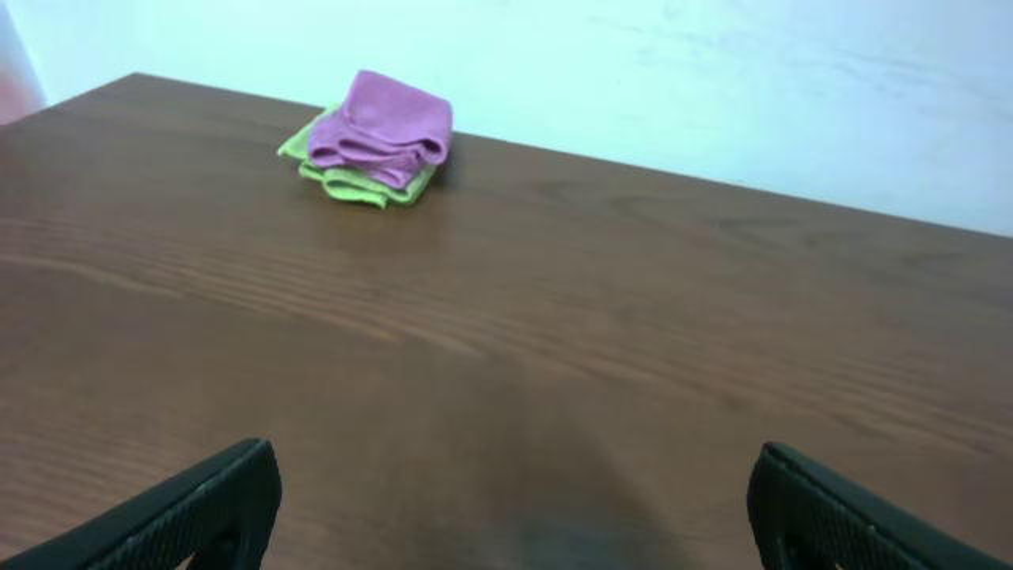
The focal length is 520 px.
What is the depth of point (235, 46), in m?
0.618
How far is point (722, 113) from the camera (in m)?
0.590
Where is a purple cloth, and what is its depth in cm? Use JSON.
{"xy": [385, 133], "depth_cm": 45.0}
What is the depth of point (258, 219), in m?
0.436
